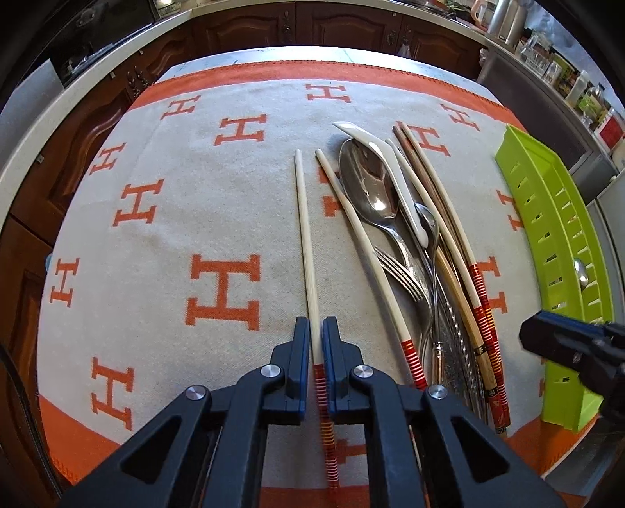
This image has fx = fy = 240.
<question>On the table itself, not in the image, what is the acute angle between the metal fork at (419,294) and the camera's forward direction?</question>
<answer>29 degrees</answer>
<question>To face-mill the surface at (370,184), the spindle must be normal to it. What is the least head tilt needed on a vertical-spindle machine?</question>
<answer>20 degrees</answer>
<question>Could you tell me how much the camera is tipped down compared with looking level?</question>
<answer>66 degrees</answer>
